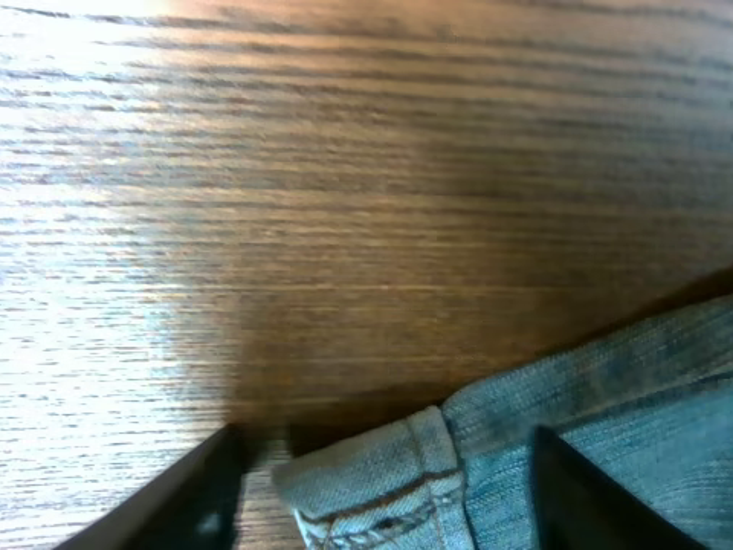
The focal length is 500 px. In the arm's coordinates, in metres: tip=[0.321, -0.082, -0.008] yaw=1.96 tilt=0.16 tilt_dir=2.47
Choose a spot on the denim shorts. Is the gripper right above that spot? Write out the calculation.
Denim shorts: at (715, 404)
Where the gripper would land: (383, 451)
Gap right in the picture ≈ 0.067 m
Gap up in the picture ≈ 0.006 m
Picture right, in the arm's axes = (cos(yaw), sin(yaw)) = (cos(1.96), sin(1.96)) = (-0.379, 0.925)
Picture up, in the arm's axes = (-sin(yaw), cos(yaw)) = (-0.925, -0.379)
Move = gap right × picture right + gap up × picture up = 0.067 × (-0.379, 0.925) + 0.006 × (-0.925, -0.379) = (-0.031, 0.060) m
Target = tip + move = (0.321, -0.082) + (-0.031, 0.060) = (0.290, -0.022) m
Distance to move = √((-0.031)² + 0.060²) = 0.068 m
Lined up (within 0.02 m)? 0.068 ≥ 0.02, so no
